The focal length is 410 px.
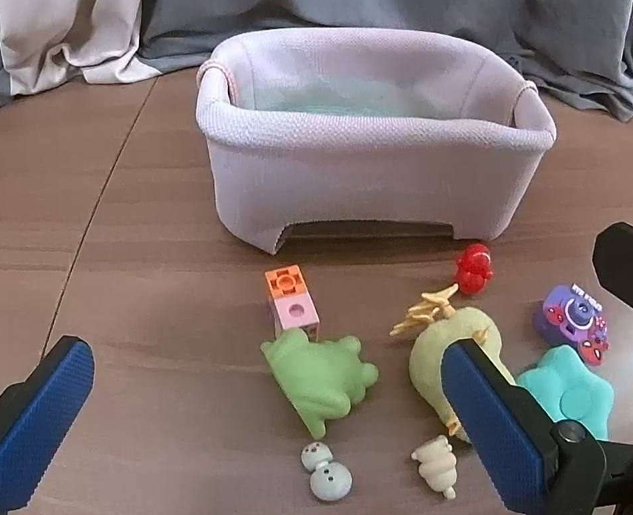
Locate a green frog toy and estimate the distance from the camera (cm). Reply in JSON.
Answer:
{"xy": [322, 378], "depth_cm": 18.5}

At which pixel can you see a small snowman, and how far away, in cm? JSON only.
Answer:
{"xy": [324, 472], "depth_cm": 18.3}

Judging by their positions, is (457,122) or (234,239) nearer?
(457,122)

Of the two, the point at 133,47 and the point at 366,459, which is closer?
the point at 366,459

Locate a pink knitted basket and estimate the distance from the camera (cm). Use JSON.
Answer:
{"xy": [371, 184], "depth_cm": 24.3}

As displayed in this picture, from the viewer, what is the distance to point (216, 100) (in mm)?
220

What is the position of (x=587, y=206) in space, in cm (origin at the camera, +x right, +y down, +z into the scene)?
(27.6, -4.4, 35.0)

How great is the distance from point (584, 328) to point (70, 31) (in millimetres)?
654

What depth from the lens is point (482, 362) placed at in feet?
0.326

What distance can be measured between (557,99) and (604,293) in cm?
36.0

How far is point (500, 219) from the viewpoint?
0.283 m

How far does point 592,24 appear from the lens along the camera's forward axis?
0.392 metres

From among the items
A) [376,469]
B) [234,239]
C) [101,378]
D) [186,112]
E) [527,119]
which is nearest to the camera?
[376,469]

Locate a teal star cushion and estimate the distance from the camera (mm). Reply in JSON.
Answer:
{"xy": [568, 390], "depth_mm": 205}

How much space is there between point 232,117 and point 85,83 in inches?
16.30

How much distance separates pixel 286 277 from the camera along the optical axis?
0.764ft

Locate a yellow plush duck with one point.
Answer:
(438, 350)

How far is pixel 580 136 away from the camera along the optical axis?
0.440 meters

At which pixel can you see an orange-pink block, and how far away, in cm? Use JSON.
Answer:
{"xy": [291, 301], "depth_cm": 22.2}

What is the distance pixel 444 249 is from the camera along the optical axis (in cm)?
30.3

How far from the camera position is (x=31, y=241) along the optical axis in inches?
11.30

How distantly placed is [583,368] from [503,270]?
10.3cm

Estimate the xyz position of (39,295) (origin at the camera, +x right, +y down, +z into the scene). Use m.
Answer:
(-0.202, 0.033, 0.254)
